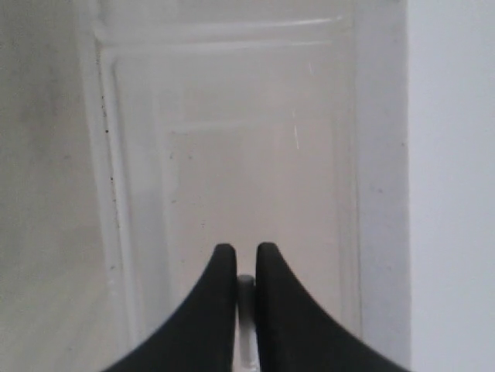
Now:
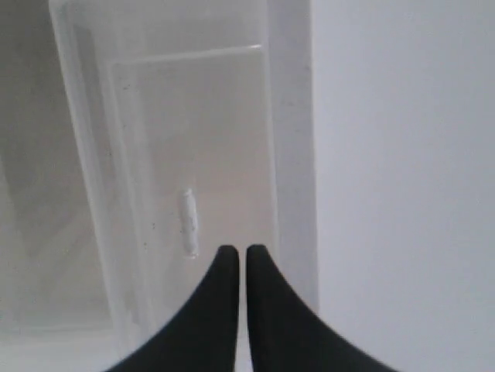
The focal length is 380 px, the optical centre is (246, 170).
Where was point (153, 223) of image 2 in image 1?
hidden
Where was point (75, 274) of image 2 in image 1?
out of view
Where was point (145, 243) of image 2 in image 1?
hidden
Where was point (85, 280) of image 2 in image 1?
out of view
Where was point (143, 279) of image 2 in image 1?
out of view
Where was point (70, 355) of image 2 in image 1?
out of view
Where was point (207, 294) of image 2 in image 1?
on the gripper
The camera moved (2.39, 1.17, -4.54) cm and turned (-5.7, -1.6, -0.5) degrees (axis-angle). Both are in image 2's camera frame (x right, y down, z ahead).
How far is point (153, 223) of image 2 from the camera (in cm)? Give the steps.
Same point in image 1: hidden, so can't triangulate
Estimated depth ≈ 17.6 cm
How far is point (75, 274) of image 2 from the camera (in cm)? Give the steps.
Same point in image 1: out of view, so can't triangulate
Estimated depth ≈ 18.3 cm
